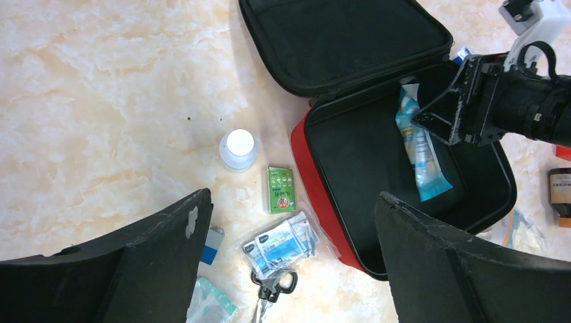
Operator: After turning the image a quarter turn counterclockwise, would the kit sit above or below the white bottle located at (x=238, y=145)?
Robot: Above.
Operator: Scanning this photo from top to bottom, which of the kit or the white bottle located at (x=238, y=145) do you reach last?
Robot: The white bottle.
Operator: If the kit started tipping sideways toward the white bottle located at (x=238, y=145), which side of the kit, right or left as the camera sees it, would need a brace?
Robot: Left.
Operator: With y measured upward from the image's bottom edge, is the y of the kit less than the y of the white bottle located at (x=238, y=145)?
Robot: No.
